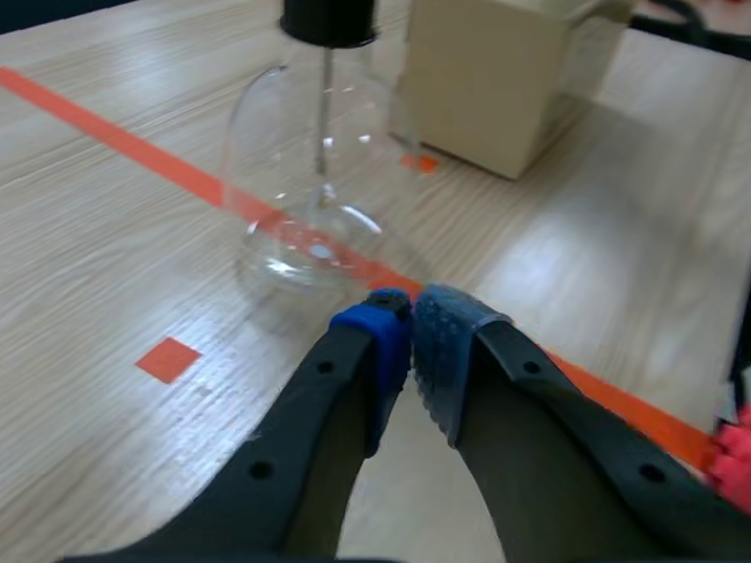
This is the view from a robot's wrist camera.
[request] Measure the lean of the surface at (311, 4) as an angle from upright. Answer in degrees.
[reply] ~4°
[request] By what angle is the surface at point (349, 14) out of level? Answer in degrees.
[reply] ~85°
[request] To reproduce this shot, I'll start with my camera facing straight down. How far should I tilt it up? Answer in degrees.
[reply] ~46°
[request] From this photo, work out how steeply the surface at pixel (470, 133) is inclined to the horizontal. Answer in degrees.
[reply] ~89°
